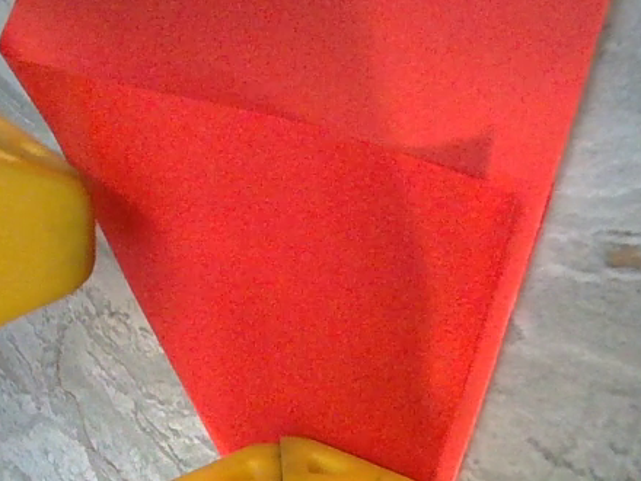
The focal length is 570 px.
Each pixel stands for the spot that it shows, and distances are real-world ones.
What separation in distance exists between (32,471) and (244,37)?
13.5 cm

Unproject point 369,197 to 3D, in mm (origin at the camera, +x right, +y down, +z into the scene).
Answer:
(6, -5, 73)

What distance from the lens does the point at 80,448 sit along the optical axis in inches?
5.21

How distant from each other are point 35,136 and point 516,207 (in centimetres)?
10.0

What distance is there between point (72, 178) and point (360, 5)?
43mm

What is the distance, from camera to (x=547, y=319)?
2.65 inches

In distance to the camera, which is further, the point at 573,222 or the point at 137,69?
the point at 137,69

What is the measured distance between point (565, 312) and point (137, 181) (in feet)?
0.22

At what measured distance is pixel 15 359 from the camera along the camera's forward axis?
14.3cm

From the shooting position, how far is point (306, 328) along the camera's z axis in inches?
3.25

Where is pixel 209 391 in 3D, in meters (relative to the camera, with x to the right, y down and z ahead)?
(-0.020, 0.027, 0.099)

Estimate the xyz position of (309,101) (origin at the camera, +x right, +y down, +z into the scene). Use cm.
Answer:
(-0.2, -1.8, 7.6)

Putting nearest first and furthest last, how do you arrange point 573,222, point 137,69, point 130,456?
point 573,222
point 137,69
point 130,456

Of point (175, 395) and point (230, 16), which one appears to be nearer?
point (230, 16)

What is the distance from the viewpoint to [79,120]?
10.4 cm

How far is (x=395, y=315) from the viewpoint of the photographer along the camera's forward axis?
7.5cm

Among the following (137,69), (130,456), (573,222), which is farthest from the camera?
(130,456)

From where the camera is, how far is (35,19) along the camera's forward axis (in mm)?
108

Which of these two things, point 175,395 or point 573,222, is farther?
point 175,395

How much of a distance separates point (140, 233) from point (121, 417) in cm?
4.7

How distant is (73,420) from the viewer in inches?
5.18

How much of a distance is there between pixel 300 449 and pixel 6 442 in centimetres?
11.6

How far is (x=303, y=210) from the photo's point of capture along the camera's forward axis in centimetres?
7.9
